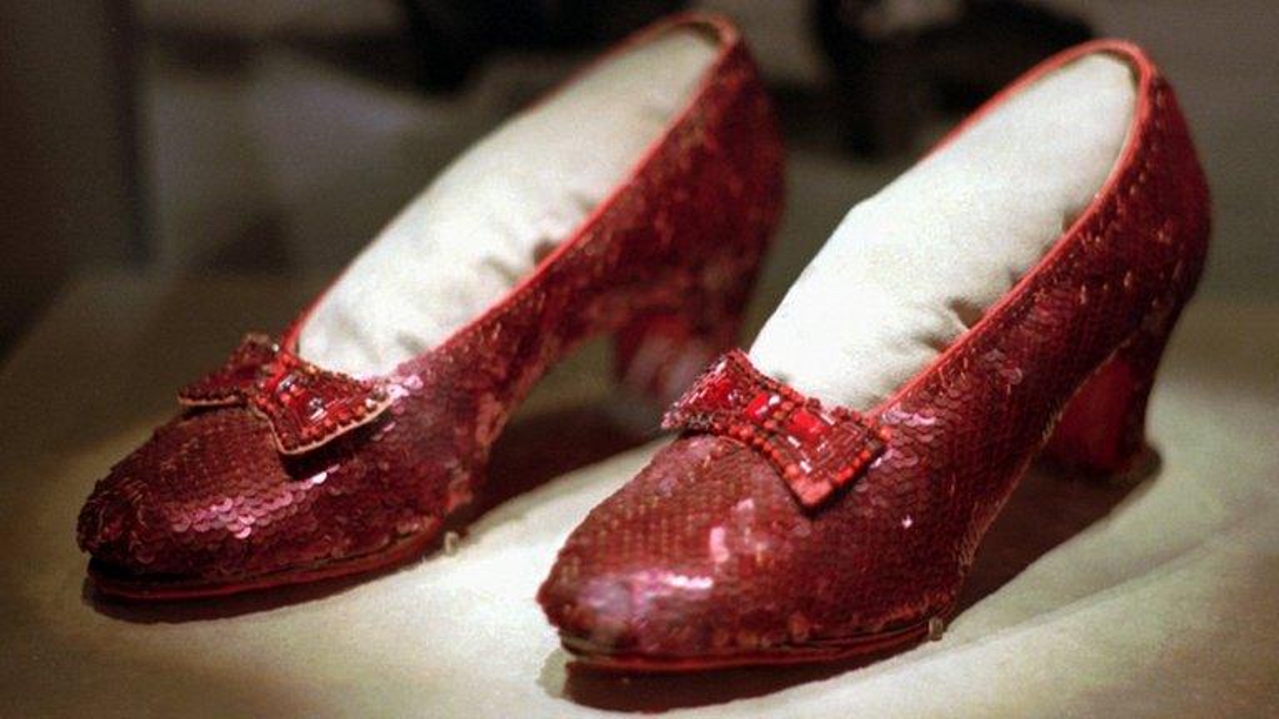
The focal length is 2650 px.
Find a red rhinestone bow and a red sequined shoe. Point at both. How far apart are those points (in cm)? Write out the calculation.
Red rhinestone bow: pixel (780, 426), depth ≈ 62.5 cm
Red sequined shoe: pixel (458, 390), depth ≈ 68.2 cm
Gap across the image ≈ 8.0 cm
Depth gap = 68.2 − 62.5 = 5.7 cm
Distance = √(gap across the image² + depth gap²) = √(8.0² + 5.7²) = 9.8 cm
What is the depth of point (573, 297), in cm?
71.7
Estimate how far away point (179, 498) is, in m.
0.641
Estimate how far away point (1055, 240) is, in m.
0.665
